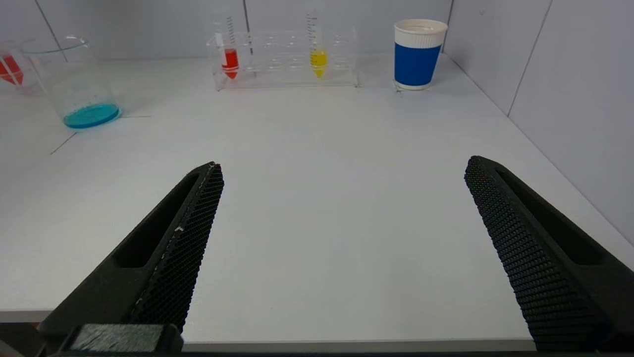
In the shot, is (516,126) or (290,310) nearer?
(290,310)

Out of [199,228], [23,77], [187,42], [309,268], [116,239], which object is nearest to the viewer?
[199,228]

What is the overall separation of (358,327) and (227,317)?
0.09 metres

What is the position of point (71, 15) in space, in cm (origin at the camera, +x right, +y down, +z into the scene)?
(-48.3, -32.6, 62.4)

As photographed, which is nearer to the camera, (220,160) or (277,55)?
(220,160)

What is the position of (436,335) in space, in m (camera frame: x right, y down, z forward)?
(0.076, 0.099, 0.209)

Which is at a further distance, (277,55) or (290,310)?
(277,55)

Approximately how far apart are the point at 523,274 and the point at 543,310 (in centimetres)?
1.1

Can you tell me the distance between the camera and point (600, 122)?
29.1 cm

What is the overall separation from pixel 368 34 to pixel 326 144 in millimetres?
370

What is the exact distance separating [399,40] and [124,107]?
427 millimetres

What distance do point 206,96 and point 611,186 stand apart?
514mm

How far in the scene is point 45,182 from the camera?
0.35m

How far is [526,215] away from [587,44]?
12.60 inches

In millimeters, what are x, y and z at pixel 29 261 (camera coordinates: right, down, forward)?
(-238, 65, 262)

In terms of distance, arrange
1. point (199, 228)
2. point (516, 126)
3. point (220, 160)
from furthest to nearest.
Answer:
1. point (516, 126)
2. point (220, 160)
3. point (199, 228)

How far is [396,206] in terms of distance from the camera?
0.998ft

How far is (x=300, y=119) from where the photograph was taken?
0.44 m

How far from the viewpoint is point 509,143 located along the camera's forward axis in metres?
0.39

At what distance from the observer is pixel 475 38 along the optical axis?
0.53 metres

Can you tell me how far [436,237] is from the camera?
10.77 inches

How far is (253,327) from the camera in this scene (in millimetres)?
216

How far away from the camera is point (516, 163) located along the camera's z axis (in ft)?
1.16
